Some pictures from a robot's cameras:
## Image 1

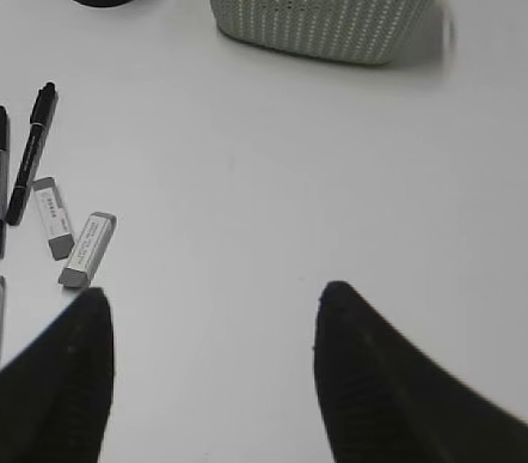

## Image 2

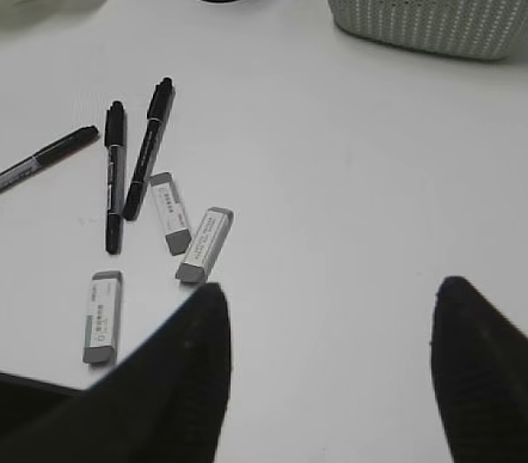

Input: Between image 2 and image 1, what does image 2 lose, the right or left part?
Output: right
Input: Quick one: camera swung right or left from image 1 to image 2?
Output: left
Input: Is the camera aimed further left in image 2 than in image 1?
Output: yes
